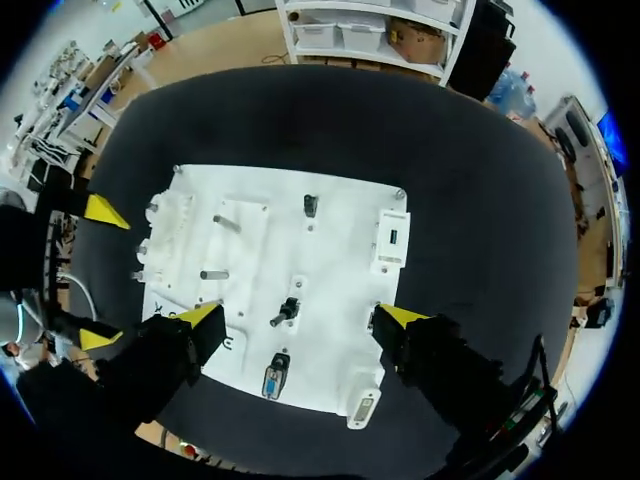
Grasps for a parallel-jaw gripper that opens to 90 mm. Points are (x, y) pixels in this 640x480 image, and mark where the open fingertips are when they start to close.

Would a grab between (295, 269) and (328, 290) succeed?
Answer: No

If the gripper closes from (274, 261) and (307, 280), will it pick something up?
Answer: No

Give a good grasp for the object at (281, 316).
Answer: [[274, 300], [306, 322]]

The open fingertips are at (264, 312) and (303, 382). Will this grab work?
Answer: No

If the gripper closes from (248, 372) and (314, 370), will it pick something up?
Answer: Yes

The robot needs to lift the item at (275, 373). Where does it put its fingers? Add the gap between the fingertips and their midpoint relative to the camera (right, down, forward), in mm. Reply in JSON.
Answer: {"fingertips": [[261, 366], [300, 375]], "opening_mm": 39, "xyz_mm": [-27, 130, 170]}

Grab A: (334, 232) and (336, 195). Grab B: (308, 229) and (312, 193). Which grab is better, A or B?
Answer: B

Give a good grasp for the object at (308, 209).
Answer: [[296, 208], [328, 213]]

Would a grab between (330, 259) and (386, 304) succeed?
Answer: No

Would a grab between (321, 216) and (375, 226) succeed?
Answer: No

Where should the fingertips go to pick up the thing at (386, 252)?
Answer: [[361, 238], [412, 247]]

